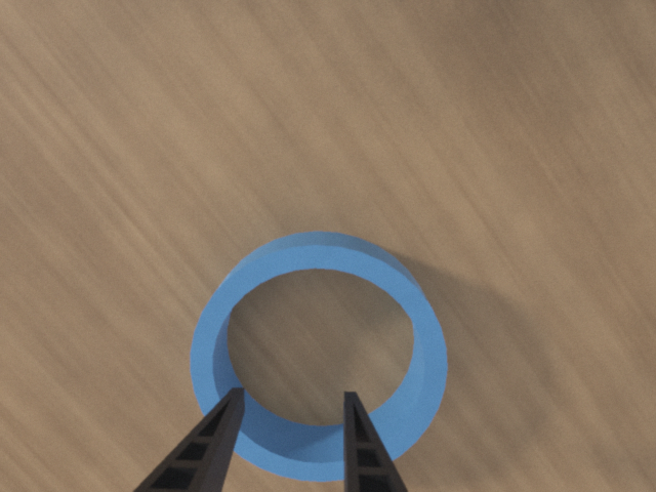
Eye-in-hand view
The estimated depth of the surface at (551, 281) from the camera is 19.3 centimeters.
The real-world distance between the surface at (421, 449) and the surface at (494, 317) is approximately 6.6 centimeters.
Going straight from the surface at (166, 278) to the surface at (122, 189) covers 3.8 centimeters.
